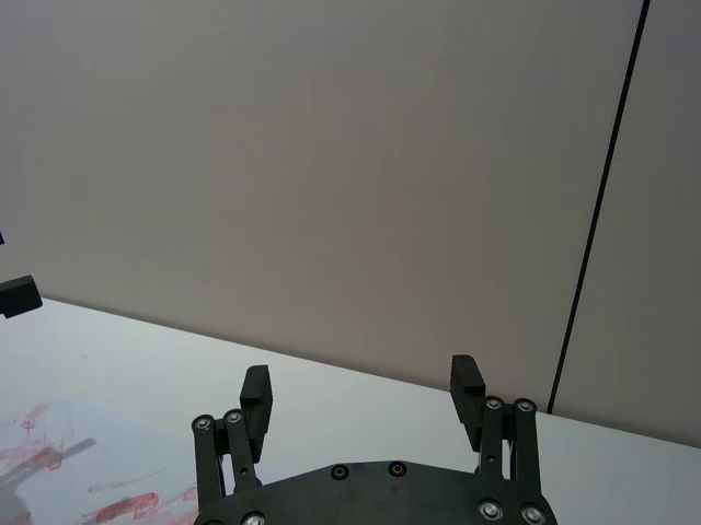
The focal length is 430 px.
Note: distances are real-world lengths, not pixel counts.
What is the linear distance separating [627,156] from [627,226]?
0.176ft

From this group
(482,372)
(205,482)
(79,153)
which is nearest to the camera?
(205,482)

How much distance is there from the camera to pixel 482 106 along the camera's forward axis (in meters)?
0.337

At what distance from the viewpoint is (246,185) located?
1.481 feet

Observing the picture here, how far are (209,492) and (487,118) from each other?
32.0 cm

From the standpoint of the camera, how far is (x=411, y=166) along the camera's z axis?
0.377 metres

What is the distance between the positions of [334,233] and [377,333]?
0.378ft

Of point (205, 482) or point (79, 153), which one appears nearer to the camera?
point (205, 482)

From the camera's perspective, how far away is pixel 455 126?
351mm

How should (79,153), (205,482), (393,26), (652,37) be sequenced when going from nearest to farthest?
1. (205,482)
2. (652,37)
3. (393,26)
4. (79,153)

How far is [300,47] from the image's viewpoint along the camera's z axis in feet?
1.230

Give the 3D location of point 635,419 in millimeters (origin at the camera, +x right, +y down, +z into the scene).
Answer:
(254, 141, 384)

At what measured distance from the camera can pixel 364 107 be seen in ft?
1.226

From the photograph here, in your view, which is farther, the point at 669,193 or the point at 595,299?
the point at 595,299

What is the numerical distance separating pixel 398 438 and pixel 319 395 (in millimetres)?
94

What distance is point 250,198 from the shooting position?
0.455m

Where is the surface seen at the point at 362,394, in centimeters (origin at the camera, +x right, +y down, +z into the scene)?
(0.9, 13.5, 44.2)

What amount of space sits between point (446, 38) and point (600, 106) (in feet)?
0.407

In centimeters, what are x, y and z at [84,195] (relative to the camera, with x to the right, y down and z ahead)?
(-34.3, -8.6, 54.7)

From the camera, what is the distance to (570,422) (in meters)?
0.399

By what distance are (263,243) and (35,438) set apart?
0.272 meters

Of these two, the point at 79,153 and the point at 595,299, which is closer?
the point at 595,299

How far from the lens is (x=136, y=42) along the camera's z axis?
43.8 cm
